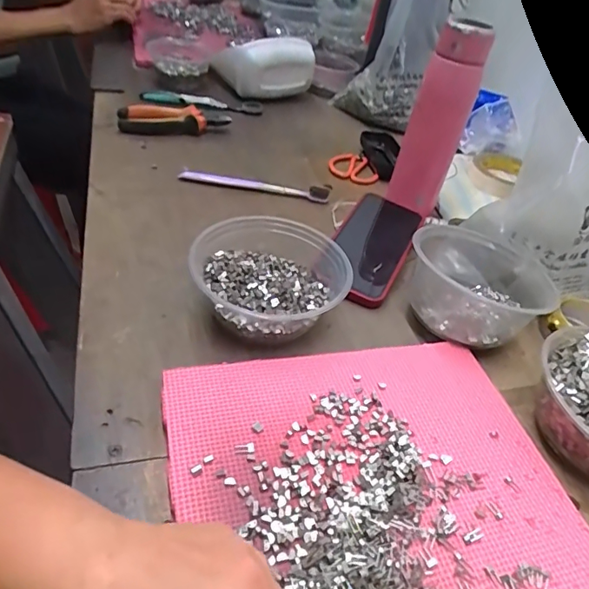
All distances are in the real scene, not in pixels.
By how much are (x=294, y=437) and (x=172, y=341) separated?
0.460ft

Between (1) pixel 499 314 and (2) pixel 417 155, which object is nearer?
(1) pixel 499 314

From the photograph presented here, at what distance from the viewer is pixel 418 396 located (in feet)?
1.308

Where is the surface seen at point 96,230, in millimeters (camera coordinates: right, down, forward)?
(-204, -66, 516)

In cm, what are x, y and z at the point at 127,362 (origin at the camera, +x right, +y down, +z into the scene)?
(-13.2, 5.4, 39.4)

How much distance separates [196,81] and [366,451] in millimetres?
702

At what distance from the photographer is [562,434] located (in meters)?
0.374

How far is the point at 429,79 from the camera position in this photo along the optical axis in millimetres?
544

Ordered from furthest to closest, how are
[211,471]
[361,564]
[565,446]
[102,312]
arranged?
[102,312] > [565,446] > [211,471] > [361,564]

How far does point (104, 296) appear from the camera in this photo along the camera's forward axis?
44.9 cm

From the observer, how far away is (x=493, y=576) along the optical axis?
0.303 meters

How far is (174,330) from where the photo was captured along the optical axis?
43.0cm

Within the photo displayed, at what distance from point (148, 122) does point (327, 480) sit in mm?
563

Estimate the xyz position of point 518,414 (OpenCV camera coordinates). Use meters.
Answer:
(0.188, 0.101, 0.420)

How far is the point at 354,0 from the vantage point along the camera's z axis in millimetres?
1259

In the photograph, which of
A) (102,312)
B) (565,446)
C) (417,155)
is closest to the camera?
(565,446)

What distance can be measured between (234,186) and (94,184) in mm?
163

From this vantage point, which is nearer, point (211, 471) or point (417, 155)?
point (211, 471)

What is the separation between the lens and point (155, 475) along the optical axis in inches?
13.06

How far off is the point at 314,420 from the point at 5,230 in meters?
0.790

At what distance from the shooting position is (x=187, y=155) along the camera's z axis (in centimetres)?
70.3

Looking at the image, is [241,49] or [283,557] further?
[241,49]

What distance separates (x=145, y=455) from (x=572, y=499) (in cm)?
30.7
